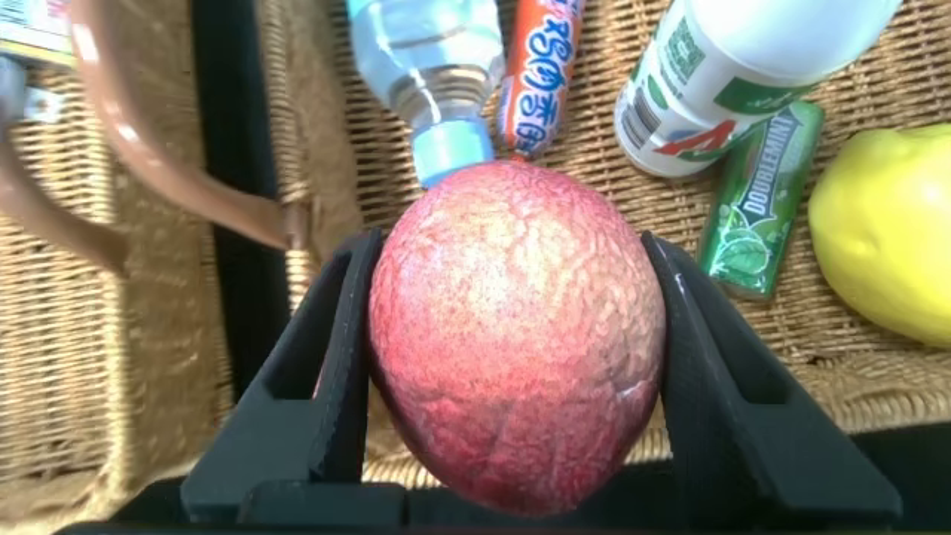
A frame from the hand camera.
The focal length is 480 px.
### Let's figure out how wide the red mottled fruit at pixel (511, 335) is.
6.4 centimetres

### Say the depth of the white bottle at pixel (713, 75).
13.5 centimetres

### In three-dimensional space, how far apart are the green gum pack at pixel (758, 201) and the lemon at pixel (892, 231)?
4.4 centimetres

